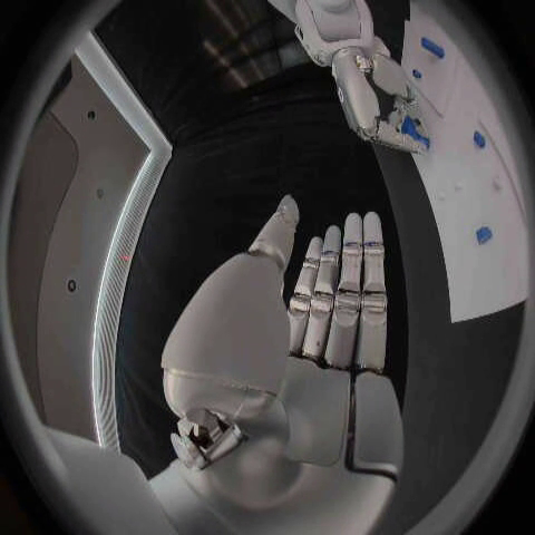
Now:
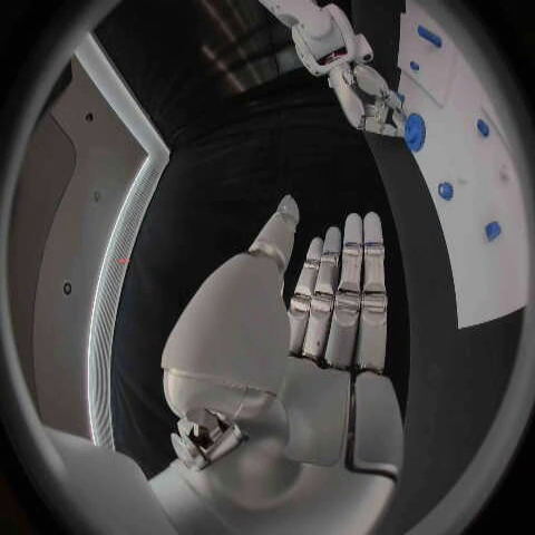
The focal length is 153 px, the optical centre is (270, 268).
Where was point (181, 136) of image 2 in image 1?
[183, 132]
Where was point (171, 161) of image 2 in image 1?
[173, 157]
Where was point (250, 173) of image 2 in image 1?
[252, 170]
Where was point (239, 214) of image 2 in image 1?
[241, 212]
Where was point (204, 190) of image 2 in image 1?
[206, 187]
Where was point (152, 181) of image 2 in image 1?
[154, 177]
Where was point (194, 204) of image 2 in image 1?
[196, 201]
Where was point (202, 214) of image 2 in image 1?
[204, 211]
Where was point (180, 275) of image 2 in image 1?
[183, 272]
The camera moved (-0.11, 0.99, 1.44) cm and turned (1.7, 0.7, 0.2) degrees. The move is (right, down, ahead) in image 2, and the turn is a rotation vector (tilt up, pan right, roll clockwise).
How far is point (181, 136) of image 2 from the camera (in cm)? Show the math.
In image 1: (183, 132)
Lens distortion: too large to triangulate
Depth ≈ 122.2 cm
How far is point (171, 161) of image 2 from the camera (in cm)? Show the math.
In image 1: (173, 157)
Lens distortion: too large to triangulate
Depth ≈ 122.3 cm
